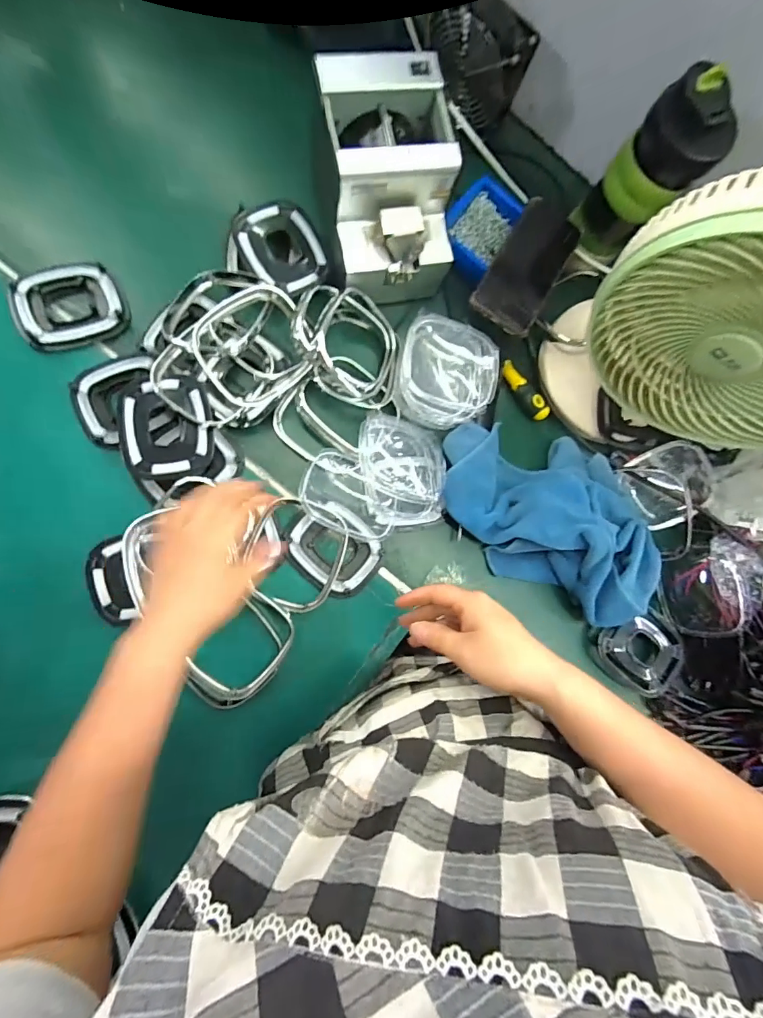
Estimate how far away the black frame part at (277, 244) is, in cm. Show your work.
Edges: (226, 259), (327, 259)
True size ≈ 11.8 cm
Size in the image = 327 - 226 = 101 px
Focal length ≈ 460 px
Distance = focal length · true size / size in the image = 460 · 11.8 / 101 = 53.7 cm
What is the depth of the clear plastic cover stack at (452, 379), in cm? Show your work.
Edges: (444, 316), (444, 431)
True size ≈ 13.3 cm
Size in the image = 431 - 316 = 115 px
Distance = focal length · true size / size in the image = 460 · 13.3 / 115 = 53.2 cm
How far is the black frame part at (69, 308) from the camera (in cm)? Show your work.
Edges: (9, 307), (127, 308)
True size ≈ 13.1 cm
Size in the image = √((127 - 9)² + (308 - 307)²) = 118 px
Distance = focal length · true size / size in the image = 460 · 13.1 / 118 = 51.1 cm
